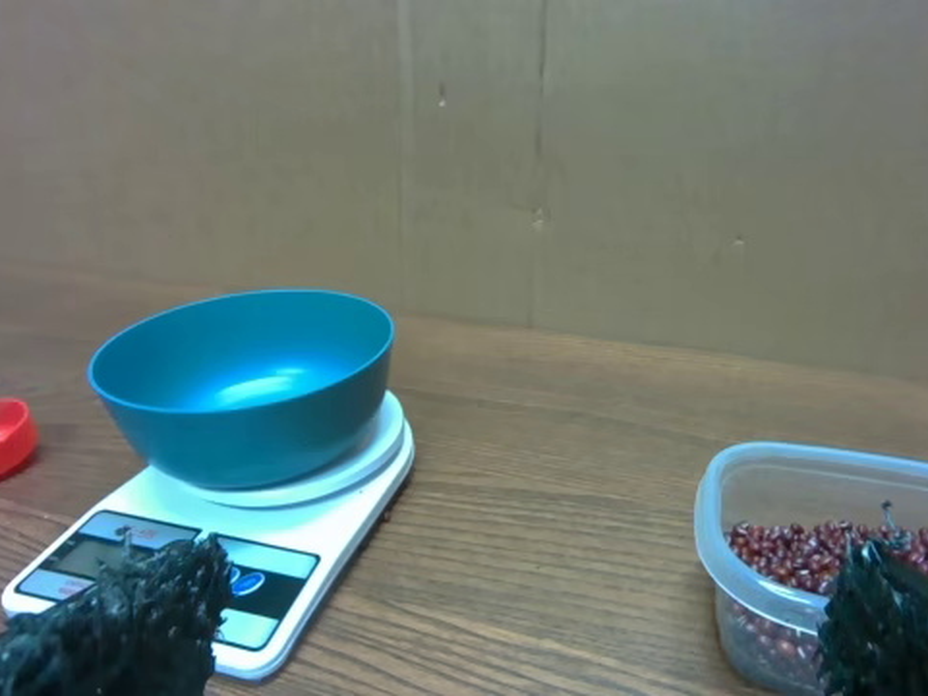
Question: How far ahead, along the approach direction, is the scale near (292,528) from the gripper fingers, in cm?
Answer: 19.5

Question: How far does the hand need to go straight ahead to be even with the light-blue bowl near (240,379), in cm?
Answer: 31.4

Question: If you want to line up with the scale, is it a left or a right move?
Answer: left

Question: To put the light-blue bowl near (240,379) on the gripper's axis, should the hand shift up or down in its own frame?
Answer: down

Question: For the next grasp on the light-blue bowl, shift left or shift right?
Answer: left

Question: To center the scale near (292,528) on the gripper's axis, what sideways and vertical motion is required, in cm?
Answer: 13.2 left / 16.1 down

